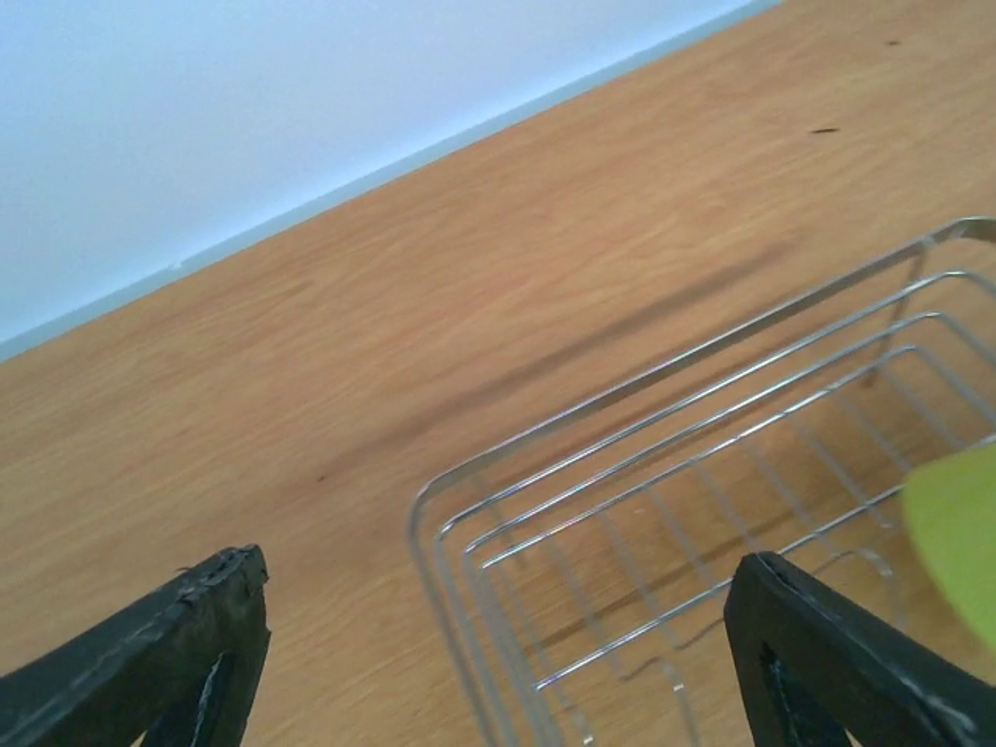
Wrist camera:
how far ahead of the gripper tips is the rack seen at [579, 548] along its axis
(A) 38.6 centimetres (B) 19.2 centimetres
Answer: (B)
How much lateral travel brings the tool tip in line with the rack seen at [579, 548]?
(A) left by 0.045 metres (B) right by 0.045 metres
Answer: (B)
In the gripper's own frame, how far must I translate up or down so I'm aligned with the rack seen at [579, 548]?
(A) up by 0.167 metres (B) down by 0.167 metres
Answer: (B)
